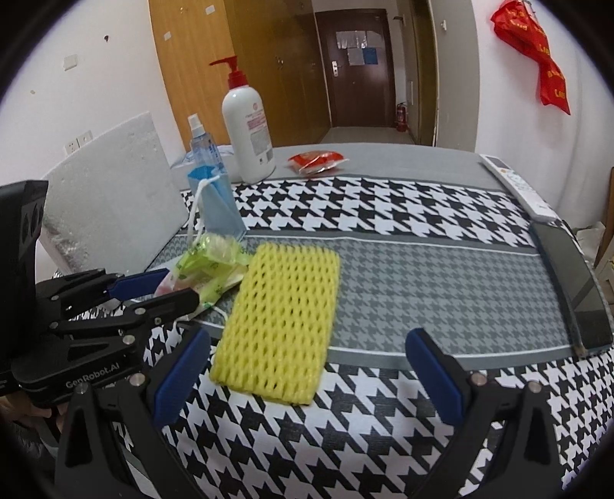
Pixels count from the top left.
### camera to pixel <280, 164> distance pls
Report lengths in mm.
372

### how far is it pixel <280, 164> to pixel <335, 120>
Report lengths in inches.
142

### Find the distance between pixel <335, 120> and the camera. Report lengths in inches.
128

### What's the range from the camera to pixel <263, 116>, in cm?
30

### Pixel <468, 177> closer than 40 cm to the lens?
Yes.

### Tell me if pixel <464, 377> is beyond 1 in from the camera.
Yes.

